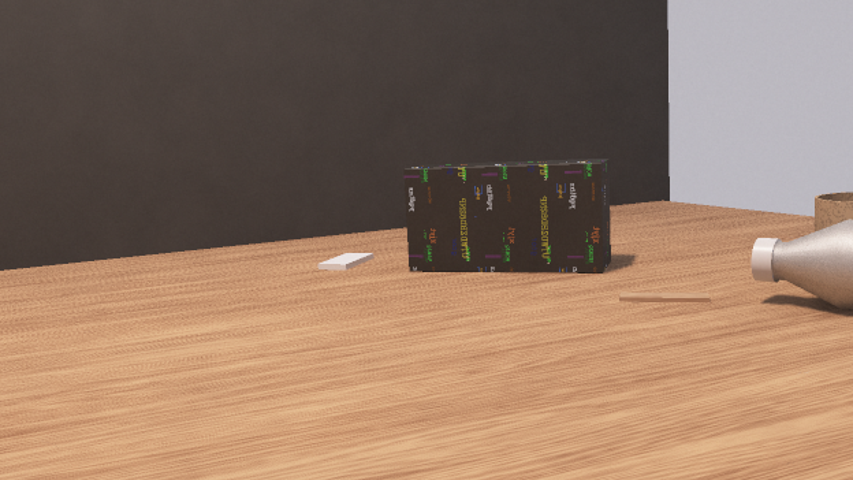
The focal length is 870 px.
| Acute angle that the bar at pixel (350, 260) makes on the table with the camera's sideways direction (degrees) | 70 deg |
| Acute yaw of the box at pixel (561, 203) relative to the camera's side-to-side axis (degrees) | 18 deg |
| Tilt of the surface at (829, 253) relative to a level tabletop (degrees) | 68 deg |
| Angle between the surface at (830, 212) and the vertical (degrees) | 0 deg |
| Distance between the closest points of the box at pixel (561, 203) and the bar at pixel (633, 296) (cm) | 9.3cm |
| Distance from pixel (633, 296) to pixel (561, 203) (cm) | 13.5cm |
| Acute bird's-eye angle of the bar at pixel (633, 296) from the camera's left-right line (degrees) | 15 deg |
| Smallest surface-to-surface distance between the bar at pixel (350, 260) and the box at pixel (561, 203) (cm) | 6.4cm |
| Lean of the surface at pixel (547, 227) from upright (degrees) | 0 deg |
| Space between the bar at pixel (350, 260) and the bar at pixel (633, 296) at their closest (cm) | 28.0cm |
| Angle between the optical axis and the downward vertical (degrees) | 82 deg |
